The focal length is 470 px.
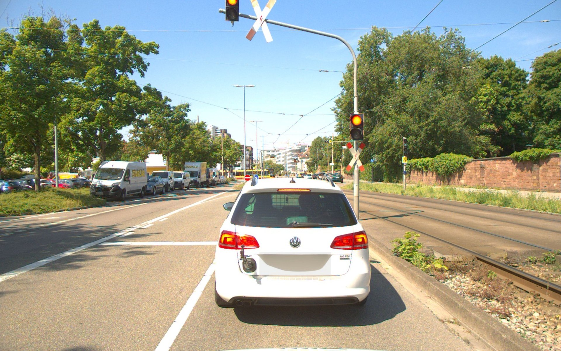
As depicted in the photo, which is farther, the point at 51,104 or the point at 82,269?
the point at 51,104

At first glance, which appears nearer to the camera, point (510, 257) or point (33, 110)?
point (510, 257)

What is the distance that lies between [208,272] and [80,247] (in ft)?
13.0

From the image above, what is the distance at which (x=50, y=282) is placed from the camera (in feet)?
21.7

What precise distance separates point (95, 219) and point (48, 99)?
10738mm

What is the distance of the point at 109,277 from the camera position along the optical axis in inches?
272

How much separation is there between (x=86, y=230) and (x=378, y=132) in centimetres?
4353

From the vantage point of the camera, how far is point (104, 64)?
110ft

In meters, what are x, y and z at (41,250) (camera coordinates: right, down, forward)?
(-4.91, 1.49, 9.49)

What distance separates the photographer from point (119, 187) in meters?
29.9

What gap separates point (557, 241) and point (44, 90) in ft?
73.9

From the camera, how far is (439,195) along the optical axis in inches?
945

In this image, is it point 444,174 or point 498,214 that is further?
point 444,174

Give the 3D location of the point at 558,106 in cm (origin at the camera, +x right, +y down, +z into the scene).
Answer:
(4447, -1034, 7677)

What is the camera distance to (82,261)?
8.29m

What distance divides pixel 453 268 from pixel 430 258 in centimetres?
49

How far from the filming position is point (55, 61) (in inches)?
1016

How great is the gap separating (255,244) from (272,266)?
0.36 metres

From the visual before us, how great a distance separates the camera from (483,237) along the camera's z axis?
31.7ft

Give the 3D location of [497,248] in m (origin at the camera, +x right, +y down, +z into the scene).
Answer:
(3.82, 1.30, 8.49)

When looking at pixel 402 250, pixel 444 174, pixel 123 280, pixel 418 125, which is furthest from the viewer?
pixel 418 125

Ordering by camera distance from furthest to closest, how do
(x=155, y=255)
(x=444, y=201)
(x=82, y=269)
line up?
(x=444, y=201)
(x=155, y=255)
(x=82, y=269)

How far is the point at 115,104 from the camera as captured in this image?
33.1 meters
